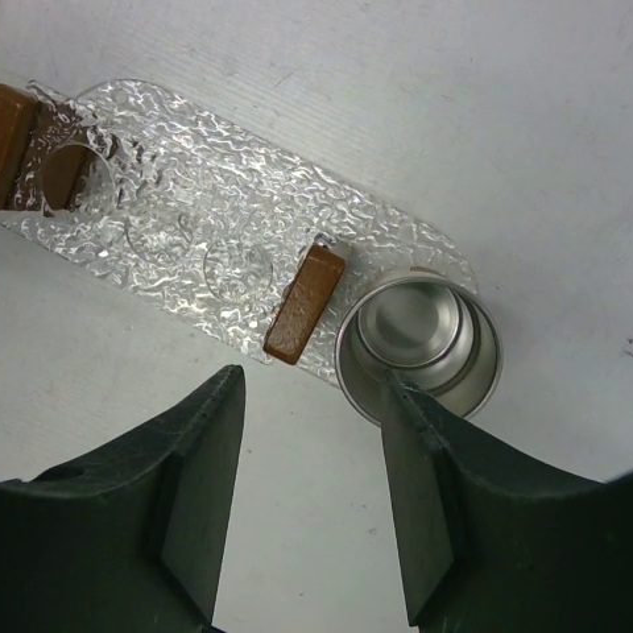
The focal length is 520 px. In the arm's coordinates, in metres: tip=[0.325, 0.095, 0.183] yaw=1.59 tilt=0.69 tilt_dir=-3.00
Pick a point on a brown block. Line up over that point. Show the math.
Brown block: at (303, 303)
Going straight down, the gripper lands at: (343, 292)
Error right in the image ~ -0.015 m
Error up in the image ~ 0.005 m (measured in the arm's xy plane; from this camera angle, the point appears below the landing spot)
Image right, in the arm's axes = (cos(yaw), sin(yaw)) = (cos(1.59), sin(1.59)) = (-0.019, 1.000)
Image up, in the arm's axes = (-sin(yaw), cos(yaw)) = (-1.000, -0.019)
Move = error right * image right + error up * image up = -0.015 * (-0.019, 1.000) + 0.005 * (-1.000, -0.019) = (-0.005, -0.015) m
New position = tip + move = (0.325, 0.095) + (-0.005, -0.015) = (0.320, 0.080) m
Distance to move = sqrt((-0.005)**2 + (-0.015)**2) = 0.016 m
Lined up before the move (within 0.02 m)? 0.016 < 0.02, so yes
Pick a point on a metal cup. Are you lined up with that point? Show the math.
Metal cup: at (418, 346)
Going straight down, the gripper lands at: (343, 292)
Error right in the image ~ 0.047 m
Error up in the image ~ -0.033 m
Image right, in the arm's axes = (cos(yaw), sin(yaw)) = (cos(1.59), sin(1.59)) = (-0.019, 1.000)
Image up, in the arm's axes = (-sin(yaw), cos(yaw)) = (-1.000, -0.019)
Move = error right * image right + error up * image up = 0.047 * (-0.019, 1.000) + (-0.033) * (-1.000, -0.019) = (0.032, 0.048) m
New position = tip + move = (0.325, 0.095) + (0.032, 0.048) = (0.357, 0.143) m
Distance to move = sqrt(0.032**2 + 0.048**2) = 0.058 m
Lined up (within 0.02 m)? 0.058 >= 0.02, so no
